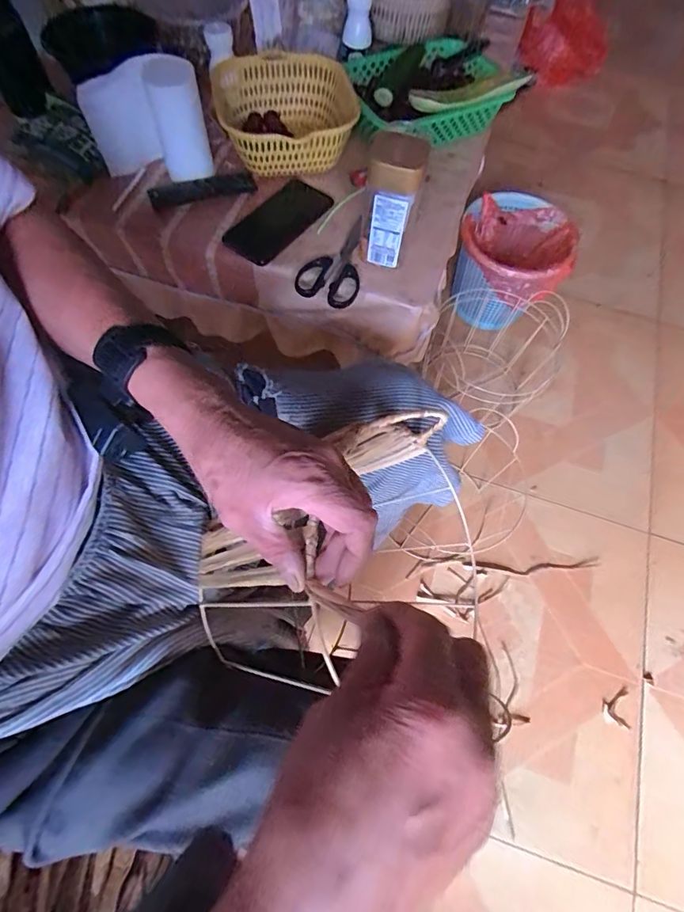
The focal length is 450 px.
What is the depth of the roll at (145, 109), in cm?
62.2
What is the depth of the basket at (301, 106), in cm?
68.0
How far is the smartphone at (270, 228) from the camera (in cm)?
64.7
